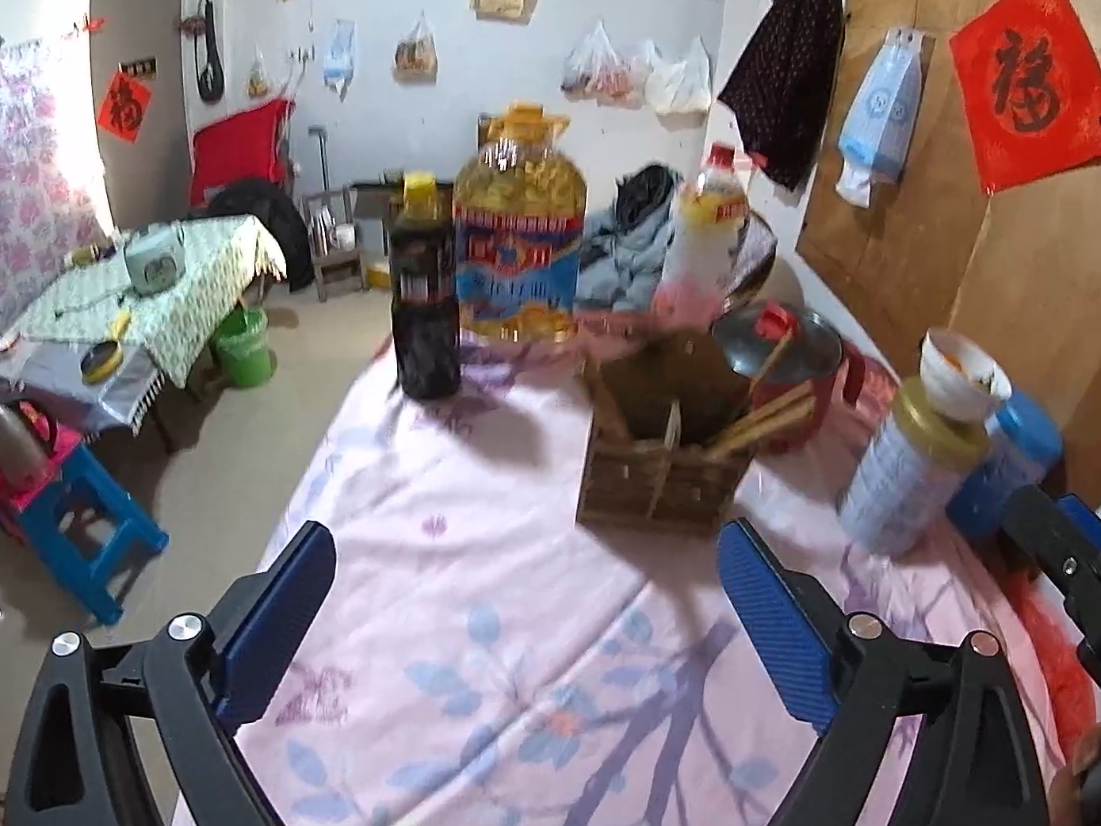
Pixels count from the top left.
To get to the red pot at 747,334, must the dark sauce bottle move right or left in the picture?
(A) right
(B) left
Answer: A
Does the dark sauce bottle have a width below 150 millimetres?
(A) No
(B) Yes
Answer: B
